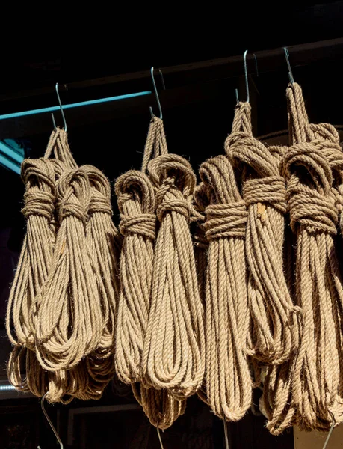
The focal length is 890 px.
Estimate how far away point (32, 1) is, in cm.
151.6
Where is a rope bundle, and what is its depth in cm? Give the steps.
Pixel: (140, 283)
Endpoints: (151, 122), (155, 425)
Size in pixels = √((155 − 151)² + (425 − 122)²) = 303 px
Actual size ≈ 40.5 cm
Depth = focal length × actual size ÷ size in pixels = 890 × 40.5 ÷ 303 = 119.0 cm
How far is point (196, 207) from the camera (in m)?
1.236
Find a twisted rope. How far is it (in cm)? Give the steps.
Pixel: (174, 286)
Endpoints: (156, 120), (176, 398)
Size in pixels = √((176 − 156)² + (398 − 120)²) = 279 px
Actual size ≈ 35.7 cm
Depth = focal length × actual size ÷ size in pixels = 890 × 35.7 ÷ 279 = 113.9 cm
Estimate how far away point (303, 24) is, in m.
1.572
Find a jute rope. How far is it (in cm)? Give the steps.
Pixel: (225, 289)
Endpoints: (229, 420), (236, 110)
Size in pixels = √((236 − 229)² + (420 − 110)²) = 310 px
Actual size ≈ 38.9 cm
Depth = focal length × actual size ÷ size in pixels = 890 × 38.9 ÷ 310 = 111.7 cm
